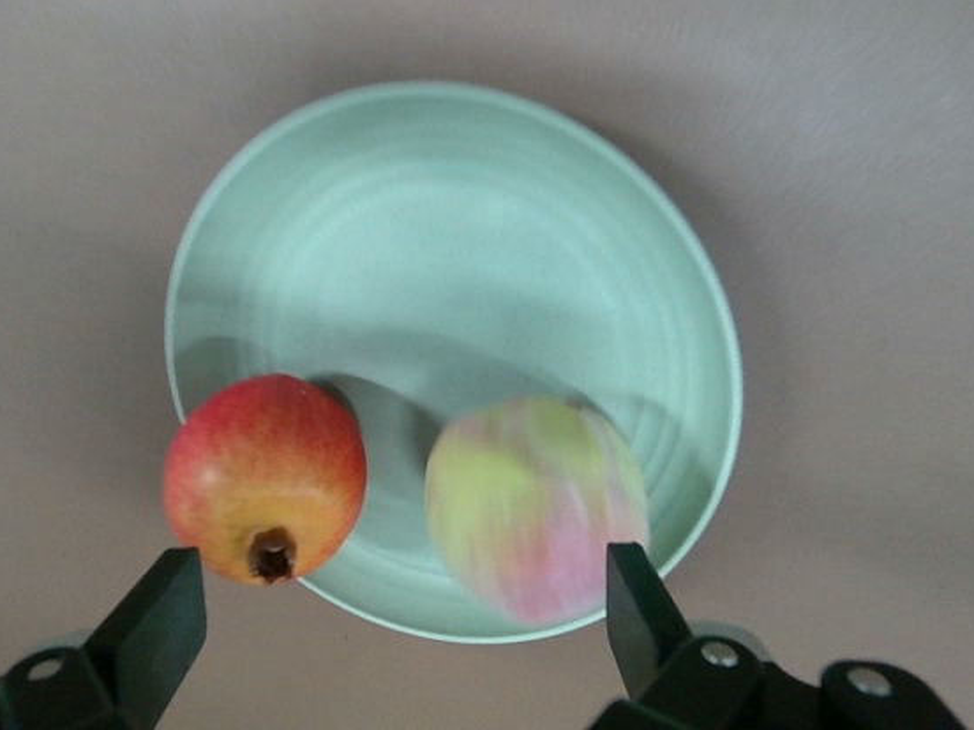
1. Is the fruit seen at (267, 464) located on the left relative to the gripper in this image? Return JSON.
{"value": true}
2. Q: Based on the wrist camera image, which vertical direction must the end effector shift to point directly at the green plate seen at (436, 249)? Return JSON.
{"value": "up"}
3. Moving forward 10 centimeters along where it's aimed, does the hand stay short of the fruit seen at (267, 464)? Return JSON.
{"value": false}
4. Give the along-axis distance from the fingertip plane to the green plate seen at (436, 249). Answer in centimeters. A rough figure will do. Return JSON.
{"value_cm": 11}
